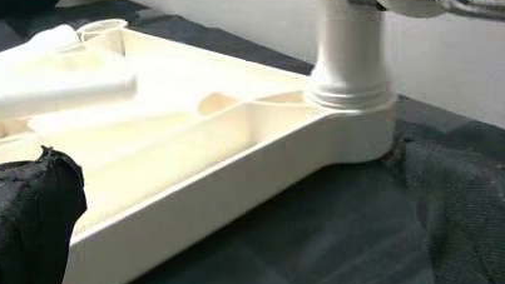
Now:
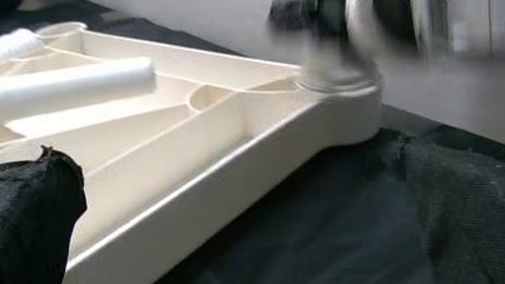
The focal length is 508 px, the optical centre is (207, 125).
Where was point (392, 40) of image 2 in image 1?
moved
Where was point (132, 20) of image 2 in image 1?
[167, 18]
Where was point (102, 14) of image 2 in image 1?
[138, 11]
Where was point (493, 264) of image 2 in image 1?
on the gripper
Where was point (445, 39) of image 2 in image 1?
moved
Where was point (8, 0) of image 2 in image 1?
out of view
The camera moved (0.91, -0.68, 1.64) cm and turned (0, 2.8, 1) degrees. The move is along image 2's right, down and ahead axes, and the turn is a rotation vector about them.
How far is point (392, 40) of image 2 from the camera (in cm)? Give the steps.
Match in image 1: it moved, so can't triangulate
Depth by eye ≈ 22.5 cm
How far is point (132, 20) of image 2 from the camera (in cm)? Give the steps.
Match in image 1: (167, 18)
Lens distortion: small
Corrected for the turn = (167, 18) rotated by (0, -2.8, -1) degrees = (140, 18)
Shift in x = 140 - 132 = 8 px, too small to triangulate
Depth by eye ≈ 70.5 cm
